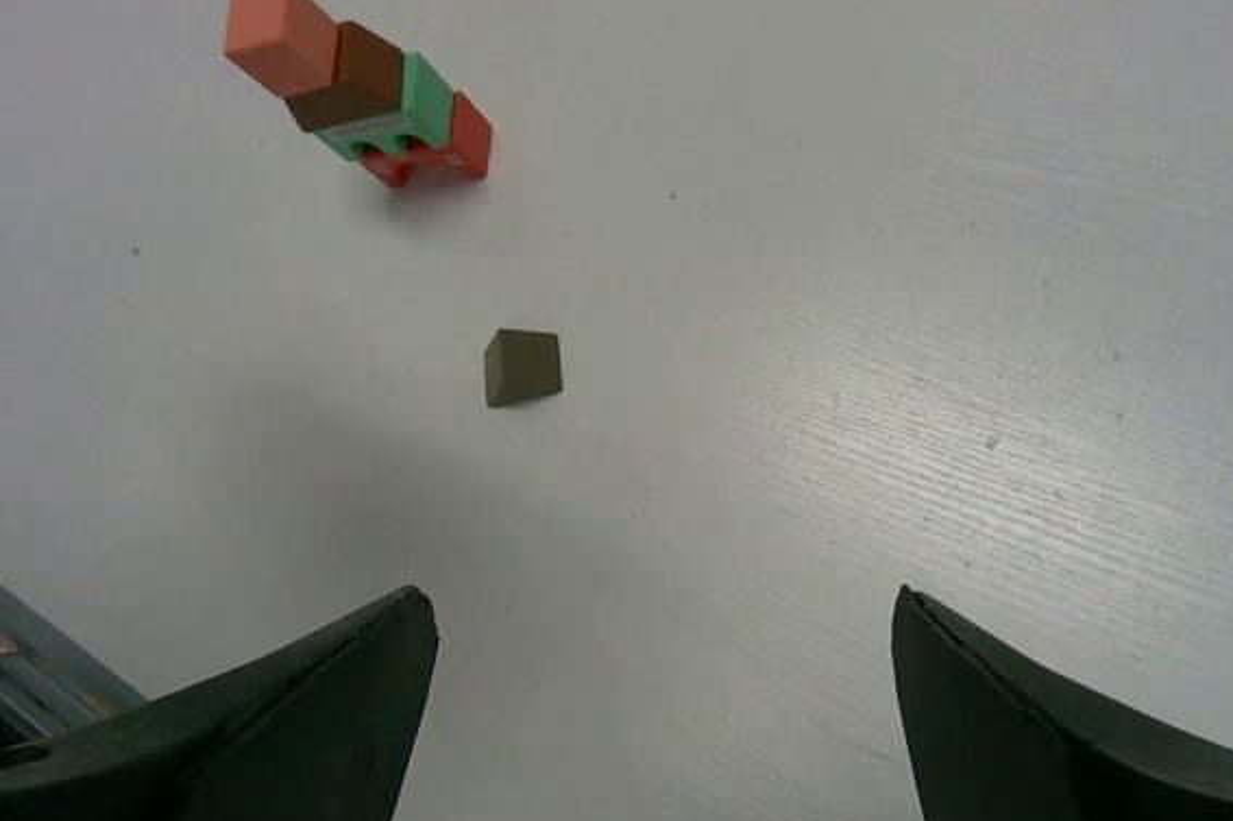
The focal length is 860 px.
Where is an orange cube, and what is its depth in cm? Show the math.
Pixel: (284, 38)
Endpoints: (227, 38), (336, 38)
Size in the image = 336 - 227 = 109 px
Real size: about 4.1 cm
Depth = focal length * real size / size in the image = 860 * 4.1 / 109 = 32.3 cm
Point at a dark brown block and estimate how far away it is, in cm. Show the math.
Pixel: (364, 88)
Endpoints: (326, 127), (386, 41)
Size in the image = sqrt((386 - 326)^2 + (127 - 41)^2) = 105 px
Real size: about 4.6 cm
Depth = focal length * real size / size in the image = 860 * 4.6 / 105 = 37.7 cm
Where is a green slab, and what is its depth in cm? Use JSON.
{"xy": [428, 99], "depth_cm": 38.8}
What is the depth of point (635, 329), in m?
0.389
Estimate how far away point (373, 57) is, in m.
0.367
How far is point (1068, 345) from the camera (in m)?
0.330
